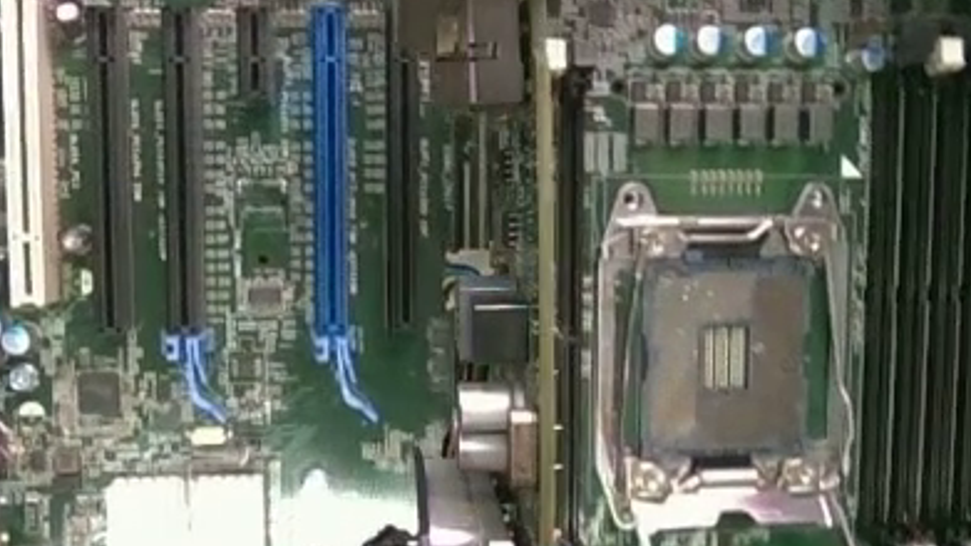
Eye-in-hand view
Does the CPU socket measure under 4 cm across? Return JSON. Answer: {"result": false}
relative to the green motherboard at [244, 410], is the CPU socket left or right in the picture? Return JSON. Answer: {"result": "right"}
